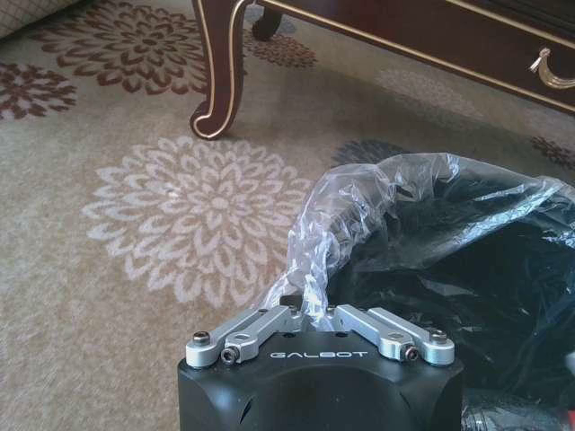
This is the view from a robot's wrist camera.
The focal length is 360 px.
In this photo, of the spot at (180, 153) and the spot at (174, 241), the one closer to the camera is the spot at (174, 241).
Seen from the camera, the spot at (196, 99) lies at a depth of 0.91 meters.
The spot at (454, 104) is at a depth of 1.41 meters.
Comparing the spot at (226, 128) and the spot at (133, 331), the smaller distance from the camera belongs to the spot at (133, 331).
